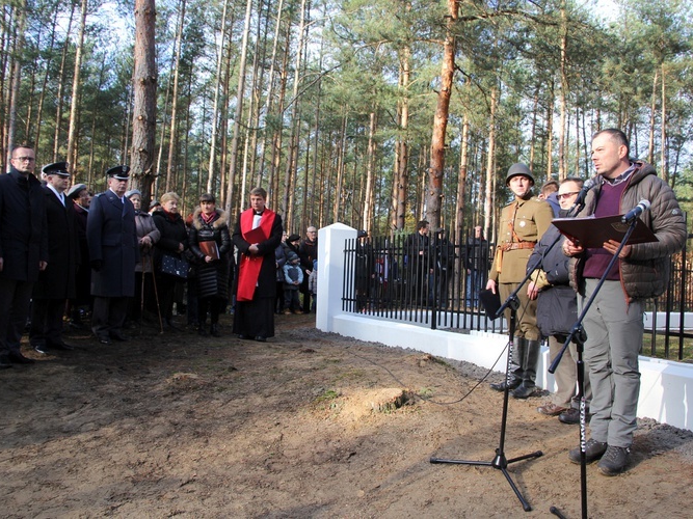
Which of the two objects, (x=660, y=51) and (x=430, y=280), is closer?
(x=430, y=280)

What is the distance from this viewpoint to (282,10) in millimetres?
27886

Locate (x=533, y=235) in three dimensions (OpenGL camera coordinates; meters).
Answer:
(1.61, 0.21, -4.95)

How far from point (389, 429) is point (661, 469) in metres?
1.72

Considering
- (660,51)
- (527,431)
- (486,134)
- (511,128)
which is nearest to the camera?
(527,431)

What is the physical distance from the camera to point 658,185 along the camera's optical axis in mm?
3253

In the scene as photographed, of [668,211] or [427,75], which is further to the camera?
[427,75]

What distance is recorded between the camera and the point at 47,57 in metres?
27.5

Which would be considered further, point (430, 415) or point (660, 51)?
point (660, 51)

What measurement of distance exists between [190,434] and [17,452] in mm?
1053

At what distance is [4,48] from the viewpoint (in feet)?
85.8

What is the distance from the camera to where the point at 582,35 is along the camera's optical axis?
11.9 m

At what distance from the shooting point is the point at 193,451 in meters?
3.82

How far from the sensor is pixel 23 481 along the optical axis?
3.34m

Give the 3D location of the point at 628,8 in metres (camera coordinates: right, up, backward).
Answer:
(14.39, 12.82, -29.27)

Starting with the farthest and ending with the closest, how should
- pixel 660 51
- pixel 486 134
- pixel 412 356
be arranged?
pixel 660 51, pixel 486 134, pixel 412 356

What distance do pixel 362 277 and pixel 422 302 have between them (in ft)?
4.90

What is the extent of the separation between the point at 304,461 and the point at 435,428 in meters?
0.98

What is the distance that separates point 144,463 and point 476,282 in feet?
14.9

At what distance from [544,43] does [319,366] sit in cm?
976

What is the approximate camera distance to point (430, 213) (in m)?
13.0

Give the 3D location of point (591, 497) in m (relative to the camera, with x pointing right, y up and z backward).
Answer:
(1.29, -1.25, -3.02)

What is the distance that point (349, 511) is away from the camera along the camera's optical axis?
3.01 meters
